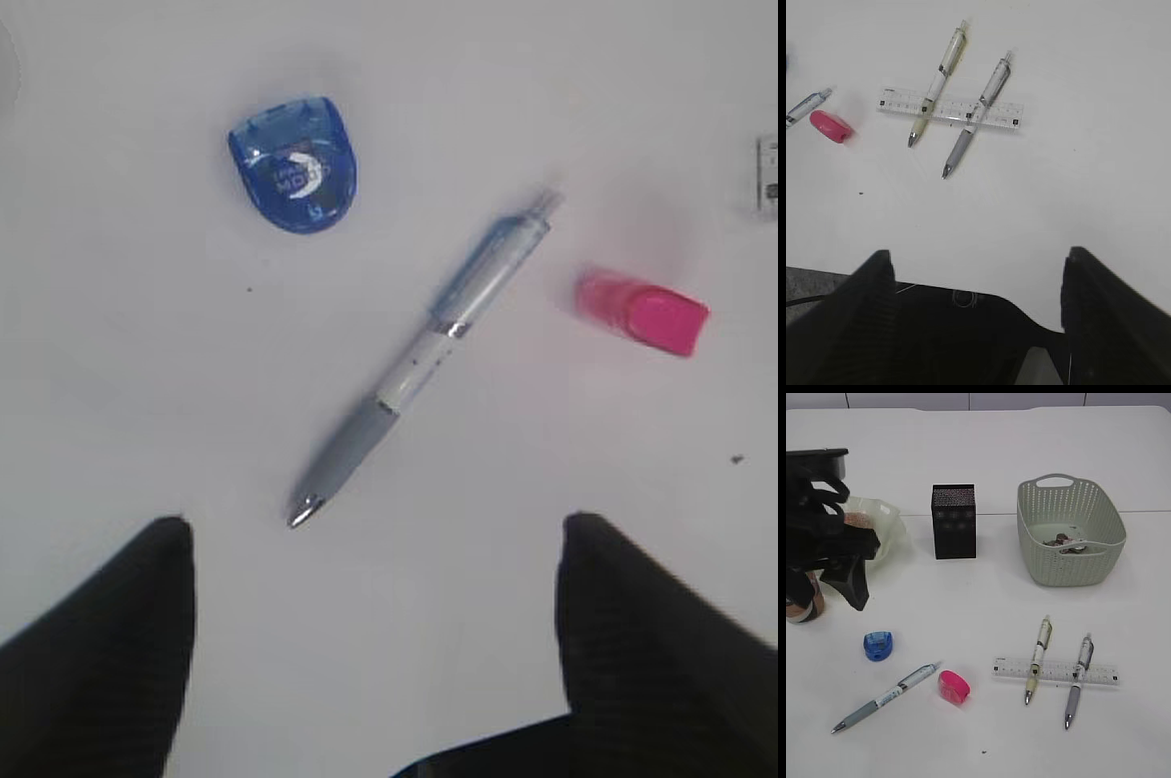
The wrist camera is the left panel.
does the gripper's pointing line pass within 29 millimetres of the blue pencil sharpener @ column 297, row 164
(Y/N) N
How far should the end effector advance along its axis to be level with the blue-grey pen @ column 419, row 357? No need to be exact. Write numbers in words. one hundred fifty-eight millimetres
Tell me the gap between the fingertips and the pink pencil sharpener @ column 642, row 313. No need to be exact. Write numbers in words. one hundred sixty-eight millimetres
